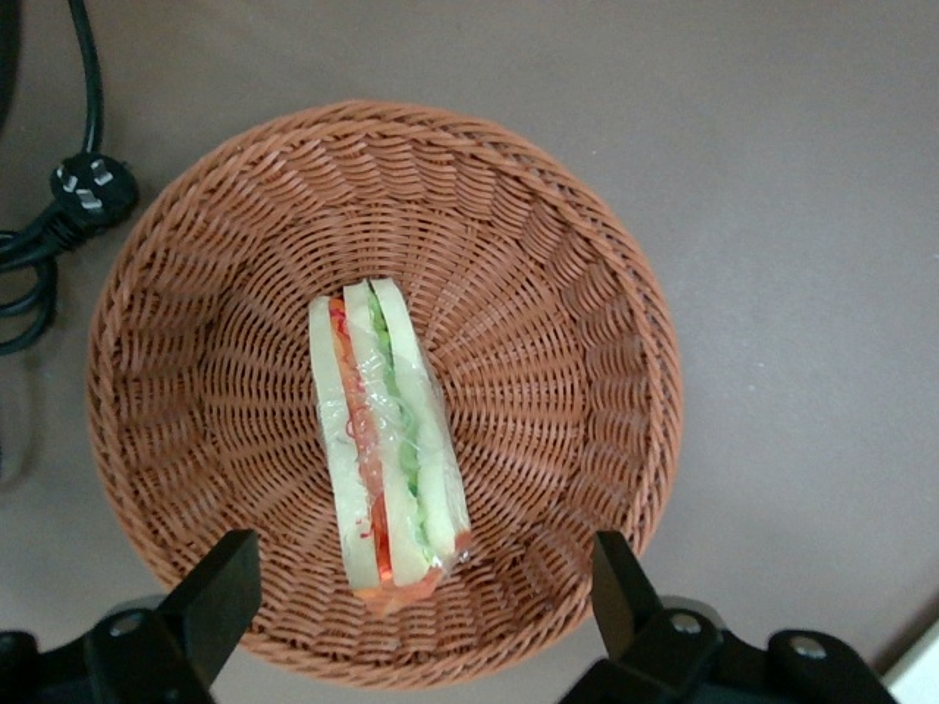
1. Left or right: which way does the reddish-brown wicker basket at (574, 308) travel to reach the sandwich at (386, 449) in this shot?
left
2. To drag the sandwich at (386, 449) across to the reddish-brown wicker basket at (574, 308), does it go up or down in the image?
up
